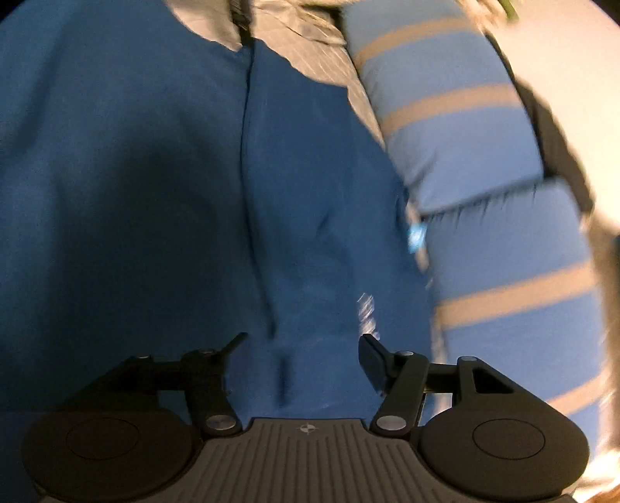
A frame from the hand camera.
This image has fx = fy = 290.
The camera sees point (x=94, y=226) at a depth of 0.13m.
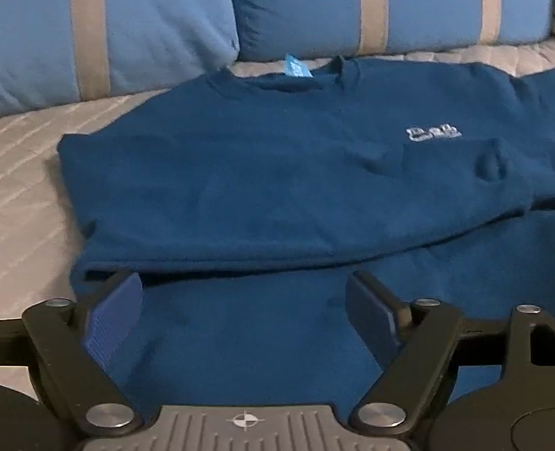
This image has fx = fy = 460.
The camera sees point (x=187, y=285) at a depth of 0.30m.
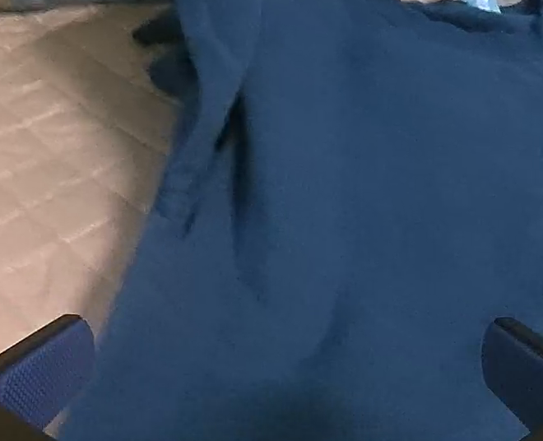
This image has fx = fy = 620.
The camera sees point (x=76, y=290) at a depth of 0.29m.
